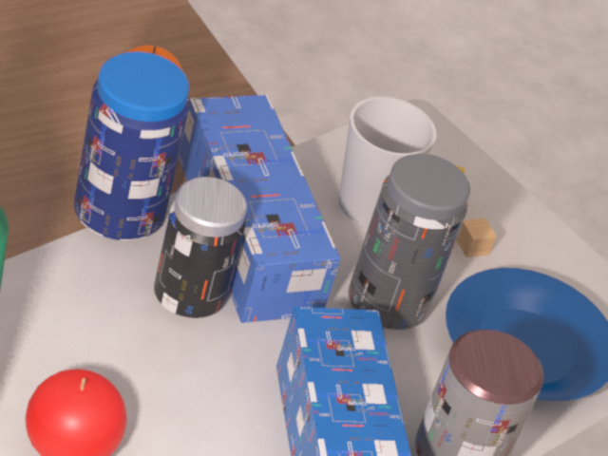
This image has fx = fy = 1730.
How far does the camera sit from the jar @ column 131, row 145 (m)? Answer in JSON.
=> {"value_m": 1.38}
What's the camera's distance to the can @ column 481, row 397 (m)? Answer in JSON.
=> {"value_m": 1.28}
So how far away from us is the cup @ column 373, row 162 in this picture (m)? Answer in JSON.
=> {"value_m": 1.48}
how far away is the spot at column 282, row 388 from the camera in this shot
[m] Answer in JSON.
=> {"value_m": 1.37}
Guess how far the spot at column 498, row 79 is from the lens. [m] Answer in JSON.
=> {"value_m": 2.92}
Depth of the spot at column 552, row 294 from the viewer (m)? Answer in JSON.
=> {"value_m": 1.51}
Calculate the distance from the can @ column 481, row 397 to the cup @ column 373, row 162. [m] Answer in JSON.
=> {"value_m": 0.29}
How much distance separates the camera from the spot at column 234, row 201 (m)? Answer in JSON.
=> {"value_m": 1.37}
